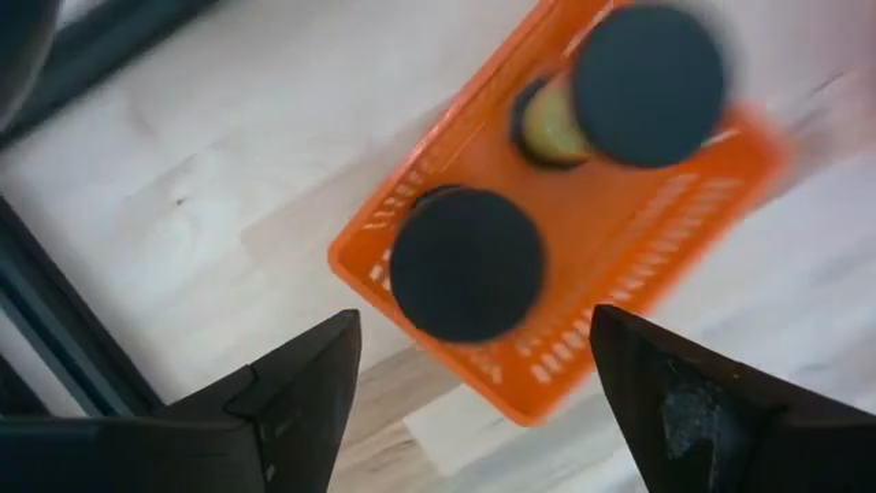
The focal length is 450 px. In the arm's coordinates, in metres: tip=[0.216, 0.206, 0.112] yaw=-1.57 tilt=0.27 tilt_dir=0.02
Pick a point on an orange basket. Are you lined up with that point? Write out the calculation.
Orange basket: pixel (631, 221)
Where the gripper would land: (478, 316)
Offset right in the picture ≈ 0.086 m
Offset up in the picture ≈ 0.024 m
Picture right, in the arm's axes = (cos(yaw), sin(yaw)) = (cos(-1.57), sin(-1.57)) = (0.001, -1.000)
Picture up, in the arm's axes = (-sin(yaw), cos(yaw)) = (1.000, 0.001)
Move = offset right * picture right + offset up * picture up = 0.086 * (0.001, -1.000) + 0.024 * (1.000, 0.001) = (0.024, -0.086) m
New position = tip + move = (0.216, 0.206) + (0.024, -0.086) = (0.240, 0.120) m
Length of the move = sqrt(0.024^2 + (-0.086)^2) = 0.089 m
Lined up (within 0.02 m)? 0.089 >= 0.02, so no
